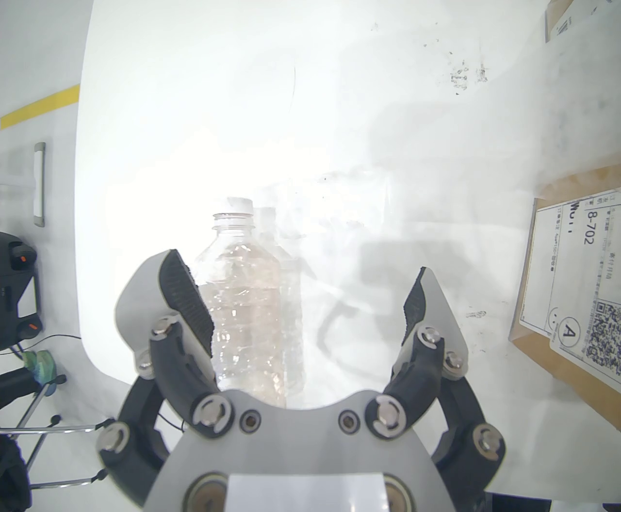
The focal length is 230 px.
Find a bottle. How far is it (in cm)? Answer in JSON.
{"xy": [266, 216], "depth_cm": 20.0}
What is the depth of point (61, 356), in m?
1.34
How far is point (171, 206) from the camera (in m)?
0.23
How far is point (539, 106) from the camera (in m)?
0.14
